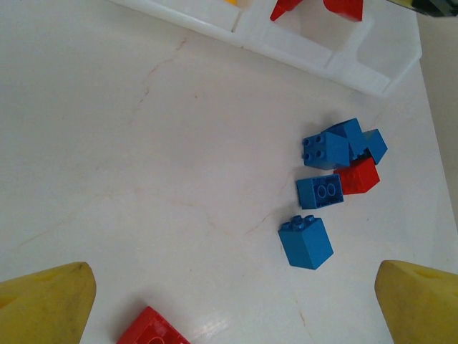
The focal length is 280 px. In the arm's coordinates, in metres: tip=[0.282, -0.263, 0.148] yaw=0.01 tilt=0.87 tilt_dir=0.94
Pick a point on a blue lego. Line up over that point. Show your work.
Blue lego: at (304, 238)
Where the gripper would land: (127, 254)
Offset right in the image ≈ 0.147 m
Offset up in the image ≈ 0.008 m
Image right, in the arm's axes = (cos(yaw), sin(yaw)) = (cos(0.01), sin(0.01)) = (1.000, 0.010)
Image up, in the arm's axes = (-sin(yaw), cos(yaw)) = (-0.010, 1.000)
Move = offset right × image right + offset up × image up = 0.147 × (1.000, 0.010) + 0.008 × (-0.010, 1.000) = (0.147, 0.009) m
New position = tip + move = (0.282, -0.263) + (0.147, 0.009) = (0.429, -0.254) m
Length of the move = √(0.147² + 0.009²) = 0.147 m
Lined up before moving (within 0.02 m)? 0.147 ≥ 0.02, so no
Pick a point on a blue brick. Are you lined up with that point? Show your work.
Blue brick: at (326, 152)
Where the gripper would land: (127, 254)
Offset right in the image ≈ 0.183 m
Offset up in the image ≈ 0.093 m
Image right, in the arm's axes = (cos(yaw), sin(yaw)) = (cos(0.01), sin(0.01)) = (1.000, 0.010)
Image up, in the arm's axes = (-sin(yaw), cos(yaw)) = (-0.010, 1.000)
Move = offset right × image right + offset up × image up = 0.183 × (1.000, 0.010) + 0.093 × (-0.010, 1.000) = (0.182, 0.095) m
New position = tip + move = (0.282, -0.263) + (0.182, 0.095) = (0.464, -0.168) m
Length of the move = √(0.182² + 0.095²) = 0.205 m
Lined up (within 0.02 m)? 0.205 ≥ 0.02, so no
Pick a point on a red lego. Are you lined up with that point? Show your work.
Red lego: at (360, 177)
Where the gripper would land: (127, 254)
Offset right in the image ≈ 0.242 m
Offset up in the image ≈ 0.073 m
Image right, in the arm's axes = (cos(yaw), sin(yaw)) = (cos(0.01), sin(0.01)) = (1.000, 0.010)
Image up, in the arm's axes = (-sin(yaw), cos(yaw)) = (-0.010, 1.000)
Move = offset right × image right + offset up × image up = 0.242 × (1.000, 0.010) + 0.073 × (-0.010, 1.000) = (0.241, 0.075) m
New position = tip + move = (0.282, -0.263) + (0.241, 0.075) = (0.523, -0.188) m
Length of the move = √(0.241² + 0.075²) = 0.252 m
Lined up (within 0.02 m)? 0.252 ≥ 0.02, so no
